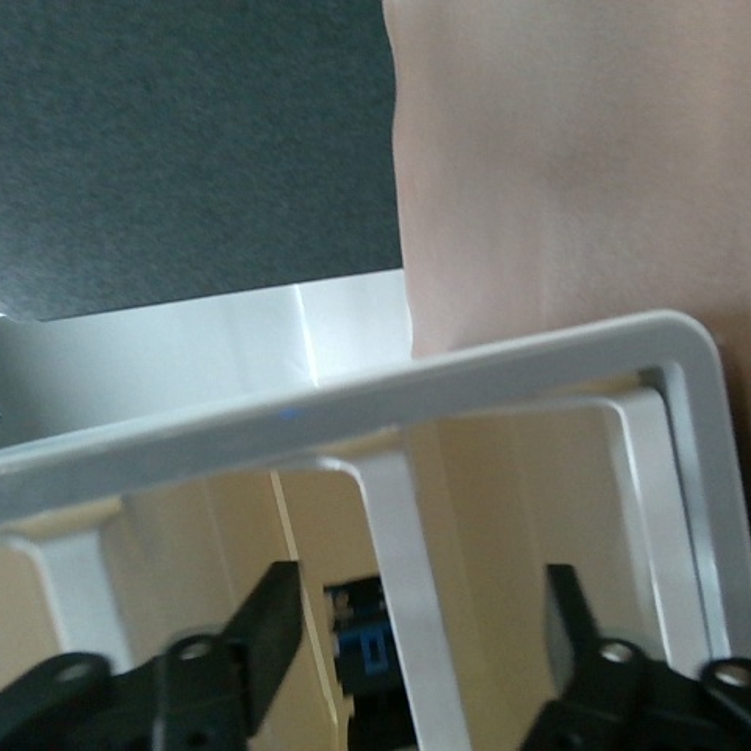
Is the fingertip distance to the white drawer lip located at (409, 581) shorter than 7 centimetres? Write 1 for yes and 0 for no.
1
